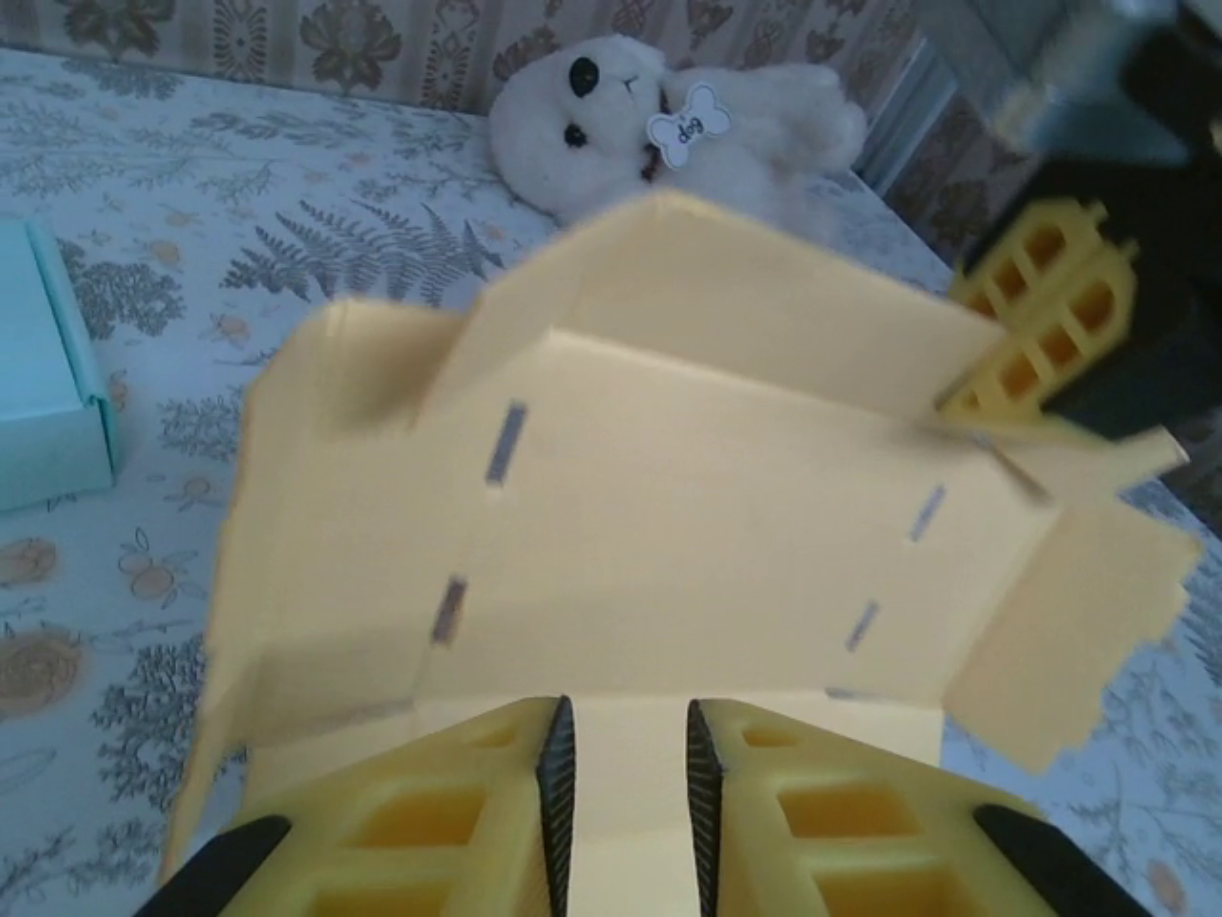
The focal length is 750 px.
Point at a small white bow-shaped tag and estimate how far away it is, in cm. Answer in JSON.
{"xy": [701, 119], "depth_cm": 45.7}
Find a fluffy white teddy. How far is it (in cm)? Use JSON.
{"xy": [596, 125], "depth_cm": 44.4}
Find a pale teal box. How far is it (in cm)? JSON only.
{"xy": [58, 411], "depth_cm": 23.7}
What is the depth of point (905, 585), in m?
0.234
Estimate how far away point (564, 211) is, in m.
0.482
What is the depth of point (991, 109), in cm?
11.0
